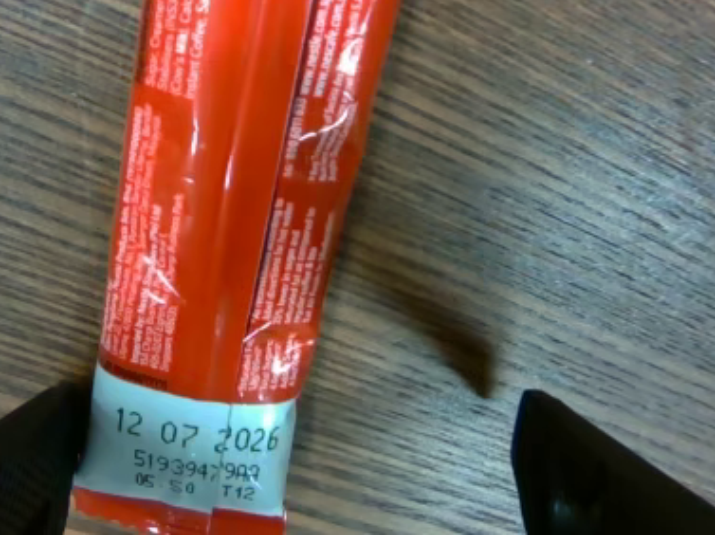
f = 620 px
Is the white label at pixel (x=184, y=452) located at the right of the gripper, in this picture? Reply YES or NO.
NO
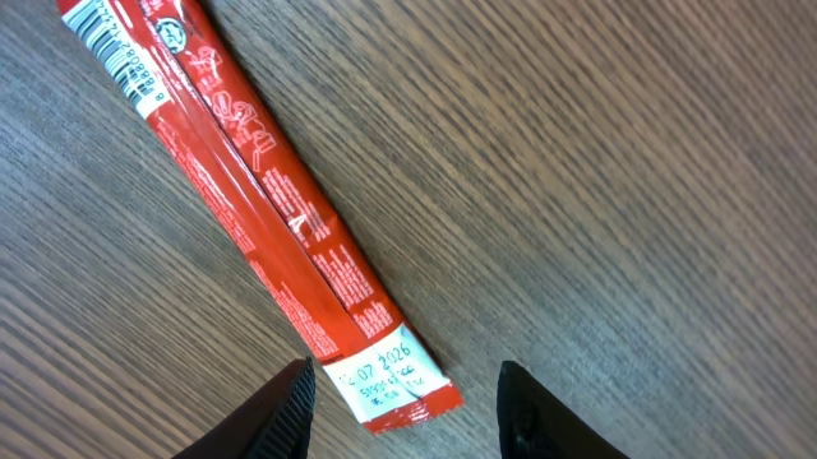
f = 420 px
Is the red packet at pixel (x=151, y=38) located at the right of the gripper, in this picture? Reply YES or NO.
NO
